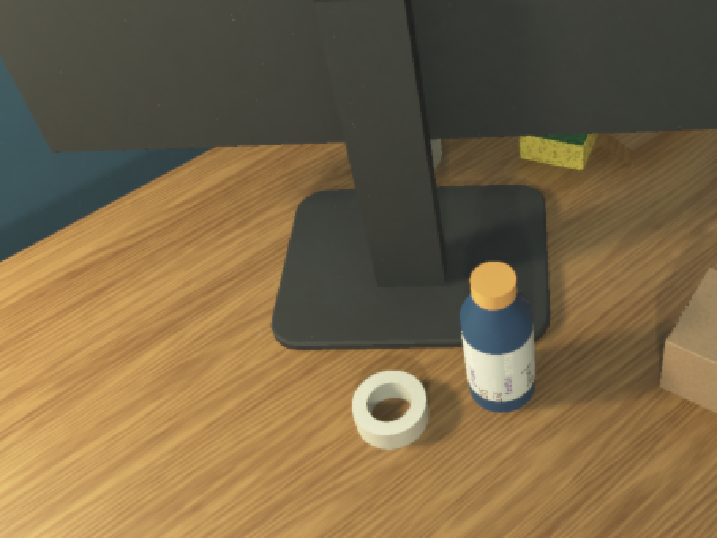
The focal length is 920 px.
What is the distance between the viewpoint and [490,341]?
60.3 cm

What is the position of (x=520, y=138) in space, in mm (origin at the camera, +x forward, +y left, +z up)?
(811, -146, 118)

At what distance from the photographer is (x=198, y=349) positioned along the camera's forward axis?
750 millimetres

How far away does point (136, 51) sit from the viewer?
625 millimetres

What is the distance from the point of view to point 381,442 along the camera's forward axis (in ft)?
2.155

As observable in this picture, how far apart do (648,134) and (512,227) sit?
0.521 feet

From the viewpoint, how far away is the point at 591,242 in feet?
2.473

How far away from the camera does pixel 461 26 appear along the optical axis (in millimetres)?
576

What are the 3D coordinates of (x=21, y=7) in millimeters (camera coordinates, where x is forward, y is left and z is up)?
(609, 216, 170)

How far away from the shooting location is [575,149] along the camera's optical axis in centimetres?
79.1

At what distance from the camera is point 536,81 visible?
60.3cm

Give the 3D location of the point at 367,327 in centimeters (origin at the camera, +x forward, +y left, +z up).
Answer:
(72.3, -0.8, -4.5)

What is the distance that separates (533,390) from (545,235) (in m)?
0.148

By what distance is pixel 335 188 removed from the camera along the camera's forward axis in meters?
0.845
